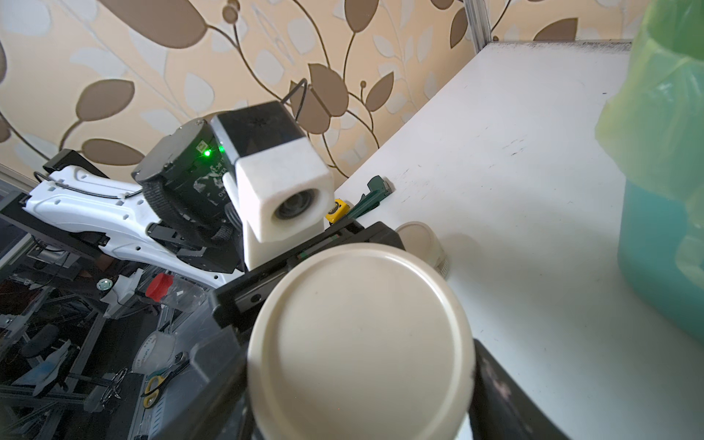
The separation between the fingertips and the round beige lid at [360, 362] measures 13 mm.
